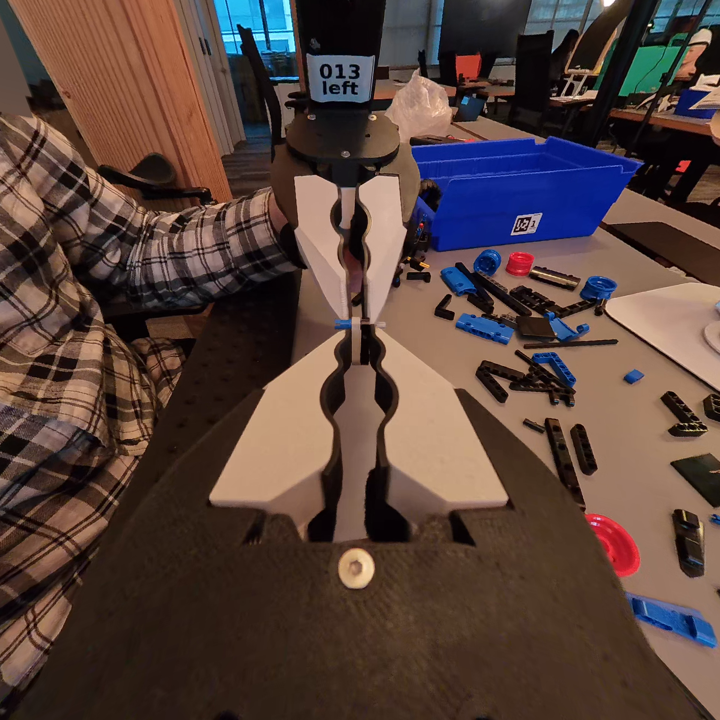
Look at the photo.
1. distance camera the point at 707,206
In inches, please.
67.5
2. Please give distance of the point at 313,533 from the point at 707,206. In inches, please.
106.2
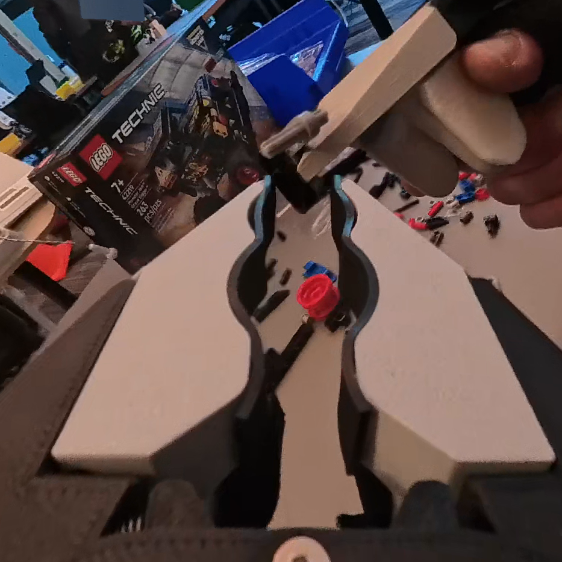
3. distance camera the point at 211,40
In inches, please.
21.1
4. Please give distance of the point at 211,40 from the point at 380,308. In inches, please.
21.2
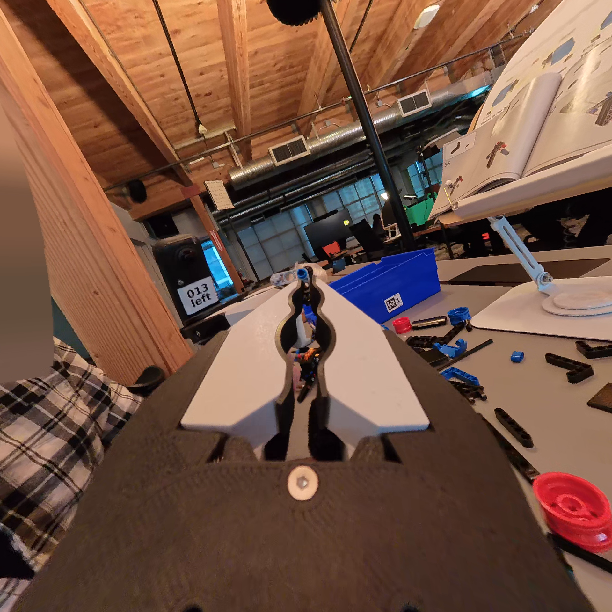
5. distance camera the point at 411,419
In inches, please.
2.6
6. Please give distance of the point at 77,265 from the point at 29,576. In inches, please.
25.5
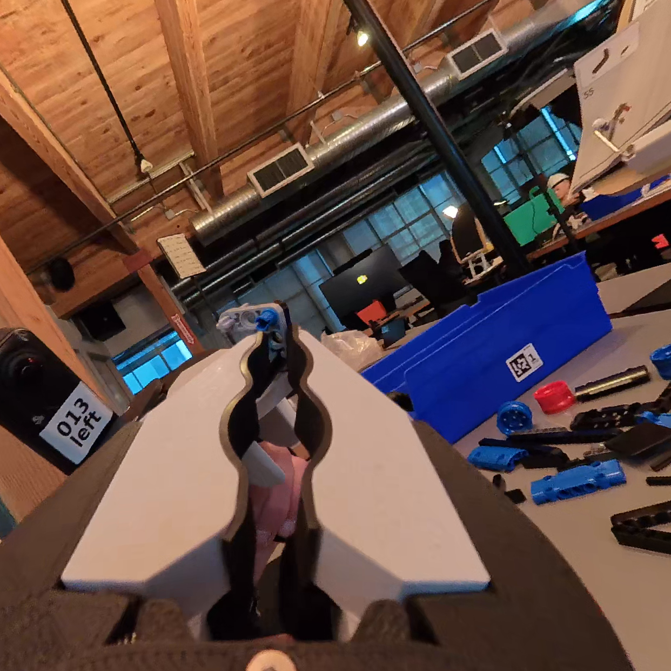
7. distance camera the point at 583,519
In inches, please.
11.3
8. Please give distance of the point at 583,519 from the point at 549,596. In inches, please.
10.5
